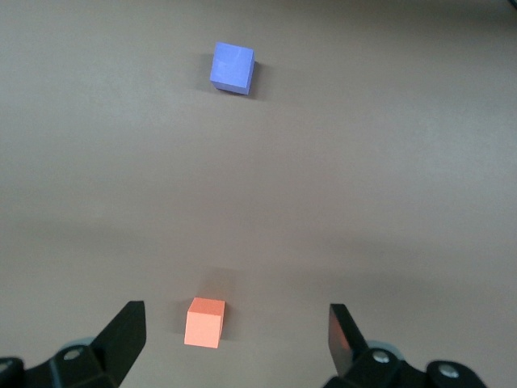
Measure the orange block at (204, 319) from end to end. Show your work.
True span ≈ 8.3 cm
Endpoints: (201, 346), (207, 299)
Apparent span = √((207 - 201)² + (346 - 299)²) = 47 px
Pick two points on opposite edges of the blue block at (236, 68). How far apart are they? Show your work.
True span ≈ 6.4 cm
Endpoints: (212, 64), (252, 71)
Apparent span = √((252 - 212)² + (71 - 64)²) = 41 px
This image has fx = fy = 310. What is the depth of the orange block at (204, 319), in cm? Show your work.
Distance from the camera = focal length · true span / apparent span = 310 · 8.3 / 47 = 54.7 cm
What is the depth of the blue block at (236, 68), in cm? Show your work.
Distance from the camera = focal length · true span / apparent span = 310 · 6.4 / 41 = 48.4 cm
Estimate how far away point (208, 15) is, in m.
0.539
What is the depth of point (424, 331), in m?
0.616
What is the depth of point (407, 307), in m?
0.609
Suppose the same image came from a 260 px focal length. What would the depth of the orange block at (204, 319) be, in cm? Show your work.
Distance from the camera = focal length · true span / apparent span = 260 · 8.3 / 47 = 45.9 cm
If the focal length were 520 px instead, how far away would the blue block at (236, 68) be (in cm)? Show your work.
Distance from the camera = focal length · true span / apparent span = 520 · 6.4 / 41 = 81.2 cm
